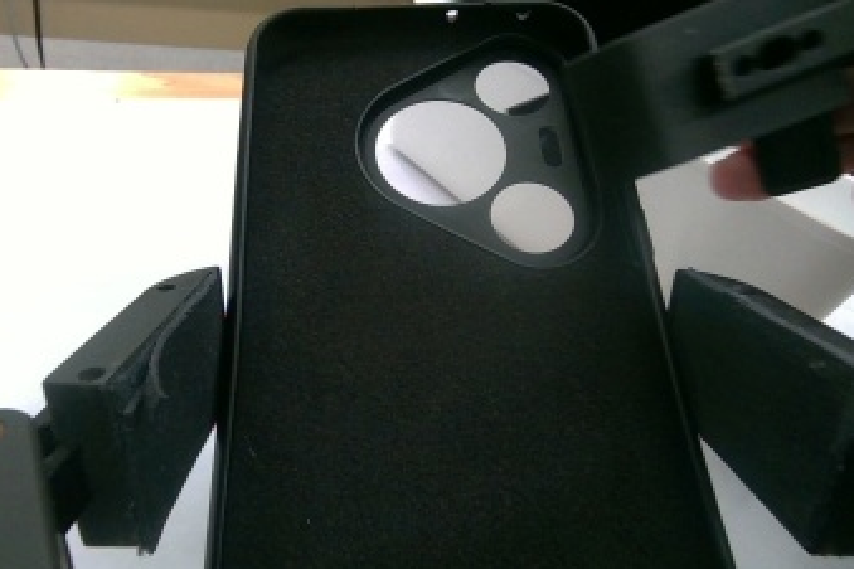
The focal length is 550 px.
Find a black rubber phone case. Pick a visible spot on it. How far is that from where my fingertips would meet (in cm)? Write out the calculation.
Where the fingertips would meet: pixel (437, 302), depth ≈ 11.2 cm
Black rubber phone case: pixel (459, 451), depth ≈ 8.6 cm
Ahead = object depth − fingertip depth = 8.6 − 11.2 = -2.6 cm
Right of the fingertips ≈ 0.1 cm
Down from the fingertips ≈ 2.3 cm
Straight-line distance = √(ahead² + right² + down²) = √((-2.6)² + 0.1² + 2.3²) = 3.5 cm
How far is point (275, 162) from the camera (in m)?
0.106
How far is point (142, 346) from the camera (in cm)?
6.8
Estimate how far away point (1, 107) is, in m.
0.304
